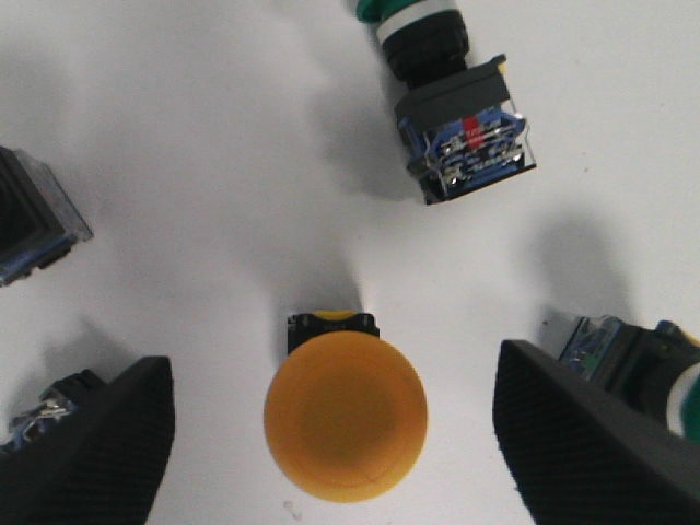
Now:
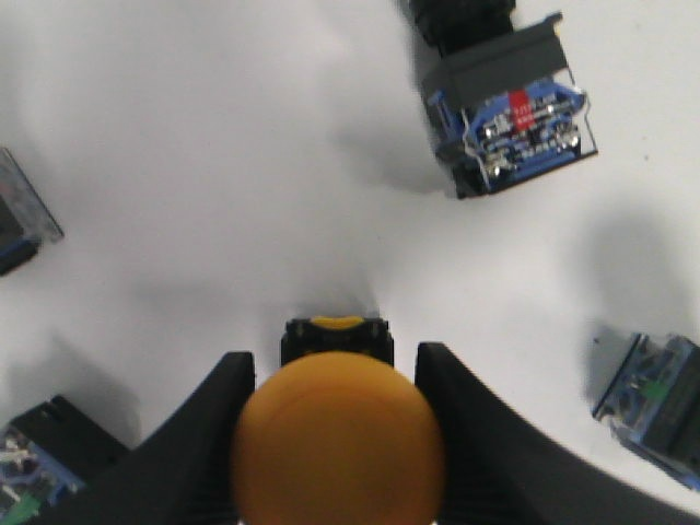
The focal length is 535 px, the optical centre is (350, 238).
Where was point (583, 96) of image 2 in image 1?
[523, 121]
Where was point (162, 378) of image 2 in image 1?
[174, 357]
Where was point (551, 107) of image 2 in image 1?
[497, 130]
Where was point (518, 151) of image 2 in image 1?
[470, 165]
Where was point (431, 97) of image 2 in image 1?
[400, 122]
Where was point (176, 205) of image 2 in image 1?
[187, 210]
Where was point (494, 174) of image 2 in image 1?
[452, 184]
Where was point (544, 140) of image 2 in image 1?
[491, 156]
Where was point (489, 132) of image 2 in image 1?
[447, 150]
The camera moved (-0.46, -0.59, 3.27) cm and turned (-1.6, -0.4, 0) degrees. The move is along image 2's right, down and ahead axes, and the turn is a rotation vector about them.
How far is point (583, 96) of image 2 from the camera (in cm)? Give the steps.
In image 1: (523, 121)
Lens distortion: small
Without the rotation = (523, 121) rotated by (1.6, 0.4, 0) degrees = (528, 105)
Shift in x = 528 - 583 = -55 px
Pixels from centre = 528 - 350 = 178 px
Depth = (focal length · move right - pixels from centre · move ahead) / shift = (535 · (-0.46) - 178 · 3.27) / (-55) = (-246.1 - 582.06) / (-55) = -828.16 / (-55) = 15.1 cm
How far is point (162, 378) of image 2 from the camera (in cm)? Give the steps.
In image 1: (174, 357)
Lens distortion: small
Without the rotation = (174, 357) rotated by (1.6, 0.4, 0) degrees = (179, 341)
Shift in y = 341 - 378 = -37 px
Pixels from centre = 341 - 238 = 103 px
Depth = (focal length · move down - pixels from centre · move ahead) / shift = (535 · (-0.59) - 103 · 3.27) / (-37) = (-315.65 - 336.81) / (-37) = -652.46 / (-37) = 17.6 cm
